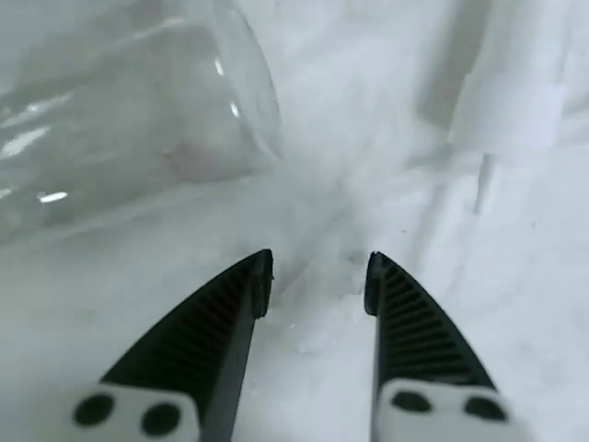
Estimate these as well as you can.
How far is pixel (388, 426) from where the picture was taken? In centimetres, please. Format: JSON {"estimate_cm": 7.0}
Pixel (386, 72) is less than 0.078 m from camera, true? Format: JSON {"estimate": false}
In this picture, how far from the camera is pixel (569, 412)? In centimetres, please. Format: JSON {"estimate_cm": 15.2}
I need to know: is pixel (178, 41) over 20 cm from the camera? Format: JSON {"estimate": false}
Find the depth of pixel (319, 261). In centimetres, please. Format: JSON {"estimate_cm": 13.5}
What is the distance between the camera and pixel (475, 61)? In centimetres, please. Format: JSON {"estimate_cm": 10.8}
